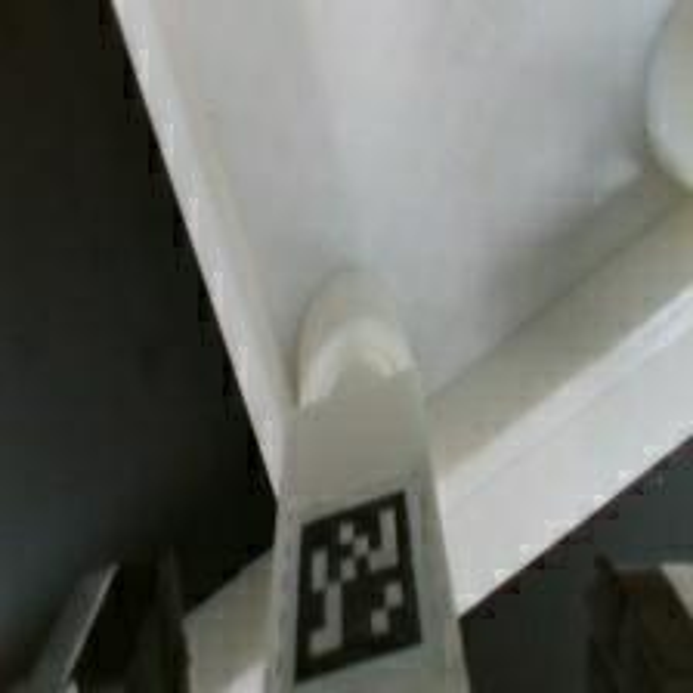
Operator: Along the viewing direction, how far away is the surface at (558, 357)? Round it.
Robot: Approx. 14 cm.
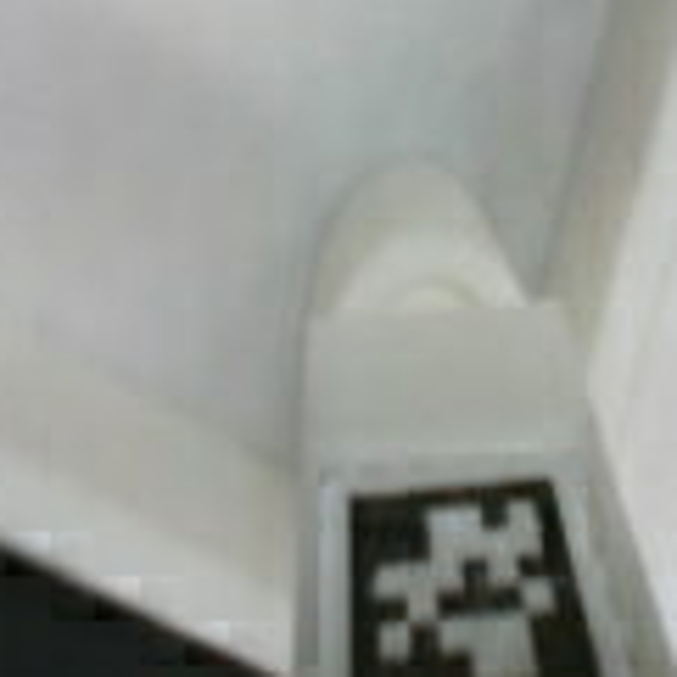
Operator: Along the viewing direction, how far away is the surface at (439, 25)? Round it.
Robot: Approx. 14 cm.
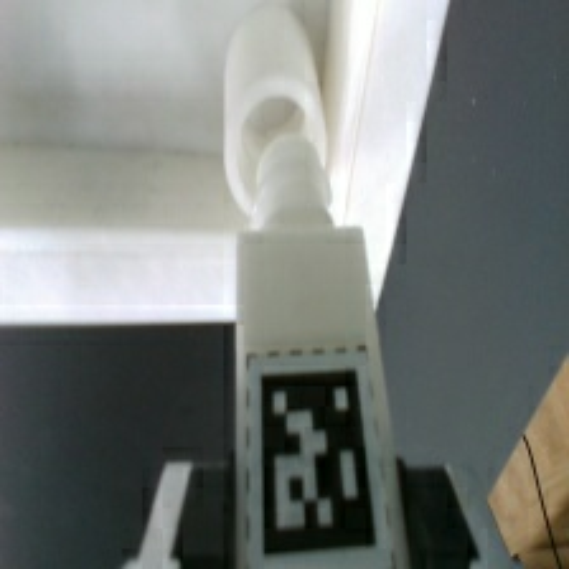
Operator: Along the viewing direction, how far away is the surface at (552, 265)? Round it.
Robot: Approx. 21 cm.
